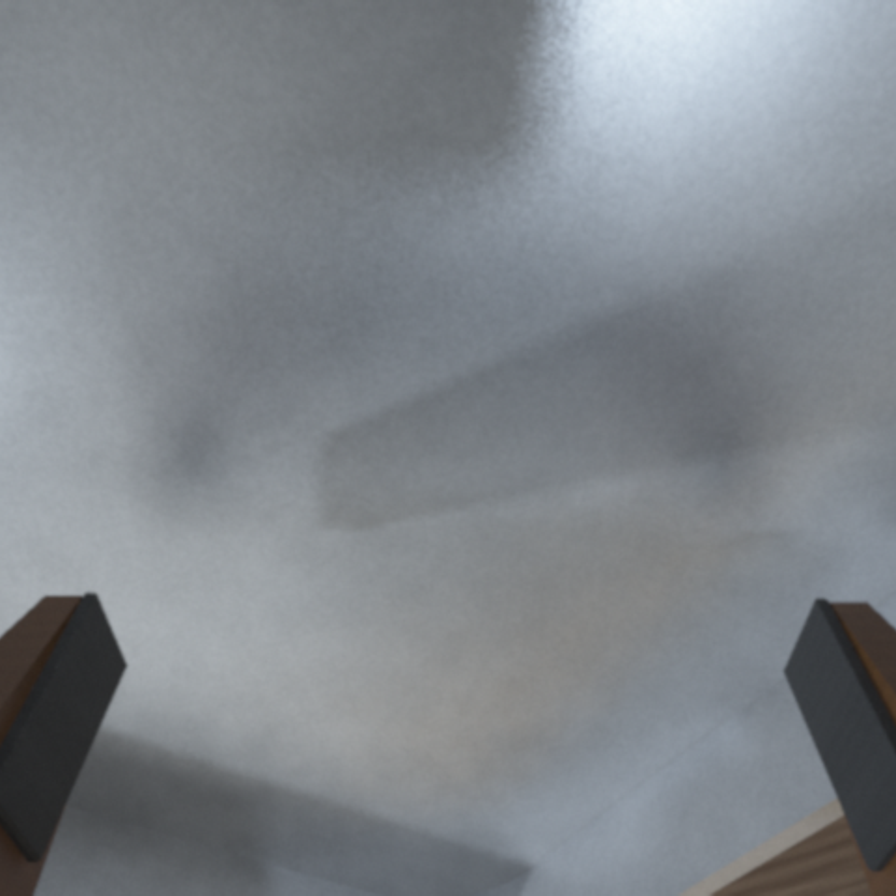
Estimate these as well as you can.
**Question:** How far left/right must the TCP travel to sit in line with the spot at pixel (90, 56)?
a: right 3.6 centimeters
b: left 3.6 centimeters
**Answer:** b

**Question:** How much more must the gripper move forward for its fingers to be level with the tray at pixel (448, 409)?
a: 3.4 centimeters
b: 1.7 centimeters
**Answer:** b

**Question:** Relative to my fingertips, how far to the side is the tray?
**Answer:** left 0.1 centimeters

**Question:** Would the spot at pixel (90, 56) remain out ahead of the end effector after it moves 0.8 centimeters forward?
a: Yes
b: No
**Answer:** a

